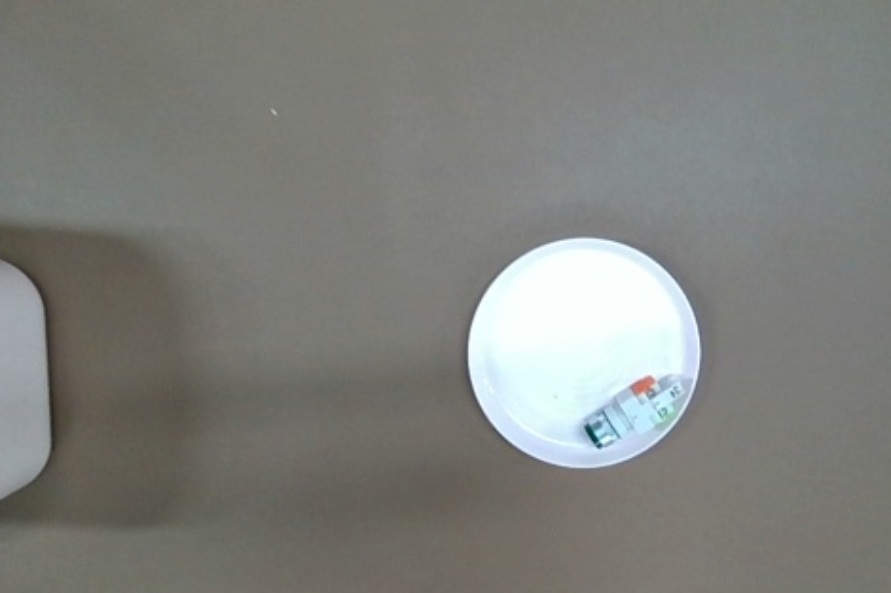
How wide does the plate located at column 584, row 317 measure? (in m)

0.184 m, roughly.

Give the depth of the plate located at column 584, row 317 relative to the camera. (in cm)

Roughly 59.4 cm.

